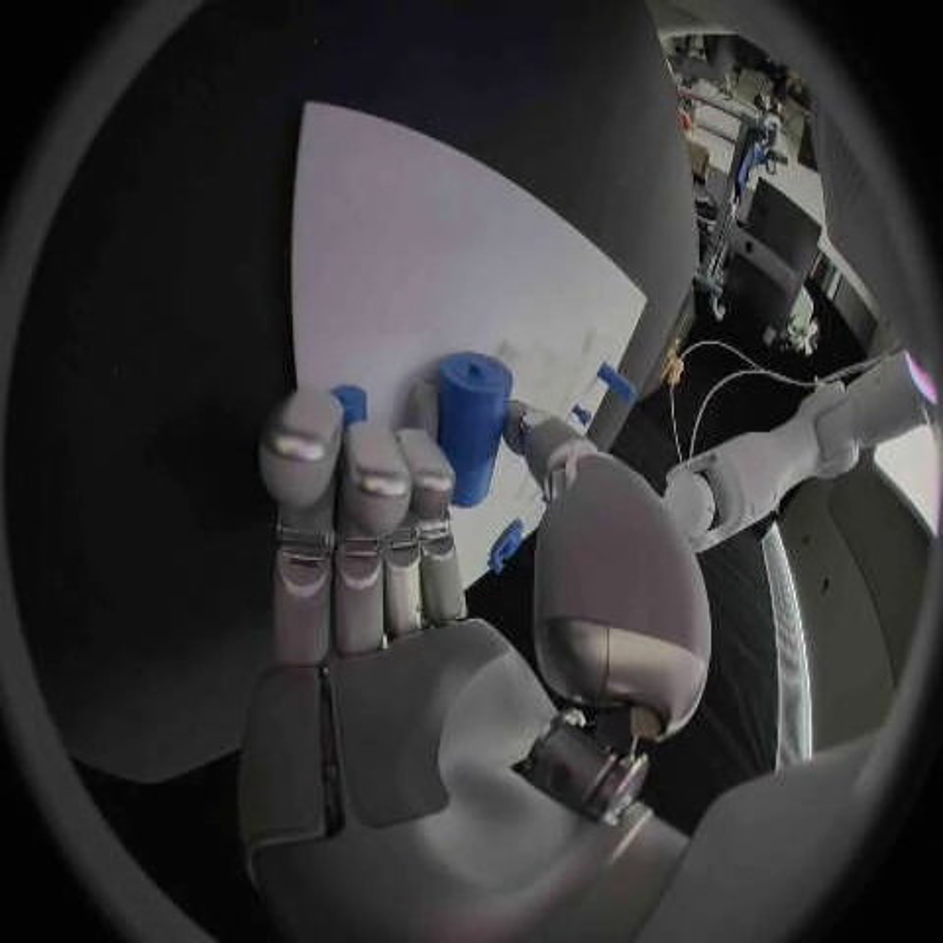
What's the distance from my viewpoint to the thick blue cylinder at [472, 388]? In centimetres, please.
~11 cm.
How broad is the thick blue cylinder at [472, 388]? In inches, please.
~1 in.
